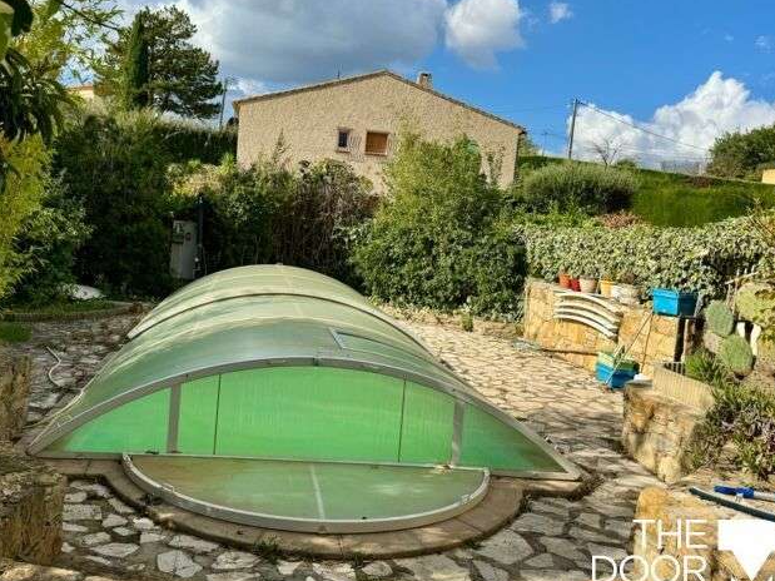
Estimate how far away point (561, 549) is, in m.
4.258
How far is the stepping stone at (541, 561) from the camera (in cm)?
405.5
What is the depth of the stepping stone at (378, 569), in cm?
371.9
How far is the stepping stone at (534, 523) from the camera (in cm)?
454.3
